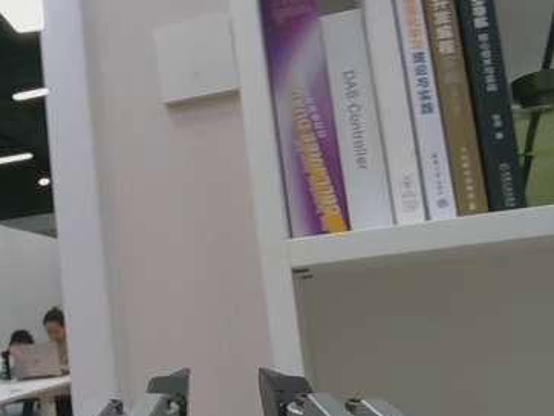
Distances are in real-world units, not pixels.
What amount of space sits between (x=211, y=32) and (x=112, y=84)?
0.125m

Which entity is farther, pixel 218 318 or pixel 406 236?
pixel 218 318

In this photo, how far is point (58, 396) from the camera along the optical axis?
143.61 inches

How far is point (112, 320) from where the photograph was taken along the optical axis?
24.76 inches

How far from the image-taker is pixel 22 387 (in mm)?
3236

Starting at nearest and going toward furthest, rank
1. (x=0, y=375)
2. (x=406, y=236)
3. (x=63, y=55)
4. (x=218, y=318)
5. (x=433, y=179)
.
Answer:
(x=406, y=236) < (x=433, y=179) < (x=218, y=318) < (x=63, y=55) < (x=0, y=375)

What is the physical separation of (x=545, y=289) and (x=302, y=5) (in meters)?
0.356

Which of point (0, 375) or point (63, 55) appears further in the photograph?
point (0, 375)

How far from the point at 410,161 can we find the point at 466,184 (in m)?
0.040

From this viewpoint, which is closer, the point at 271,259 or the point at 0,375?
the point at 271,259

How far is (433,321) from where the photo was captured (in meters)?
0.606

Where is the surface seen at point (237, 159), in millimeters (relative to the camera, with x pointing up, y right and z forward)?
(51, -43, 653)

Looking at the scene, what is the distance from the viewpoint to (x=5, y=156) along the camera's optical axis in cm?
619.8

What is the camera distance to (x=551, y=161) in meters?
0.496

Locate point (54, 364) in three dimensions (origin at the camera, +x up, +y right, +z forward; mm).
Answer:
(-1064, -1511, 3887)

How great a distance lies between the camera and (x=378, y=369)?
602 mm

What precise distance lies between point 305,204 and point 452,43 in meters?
0.151

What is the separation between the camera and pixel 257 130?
39.8cm

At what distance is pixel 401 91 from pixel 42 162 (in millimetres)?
6215

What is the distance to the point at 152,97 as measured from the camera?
26.27 inches

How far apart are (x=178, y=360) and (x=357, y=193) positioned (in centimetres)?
29.7

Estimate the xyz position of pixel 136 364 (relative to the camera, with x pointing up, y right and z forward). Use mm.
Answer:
(-169, -151, 627)

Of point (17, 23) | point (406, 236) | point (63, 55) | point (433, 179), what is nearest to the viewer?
point (406, 236)
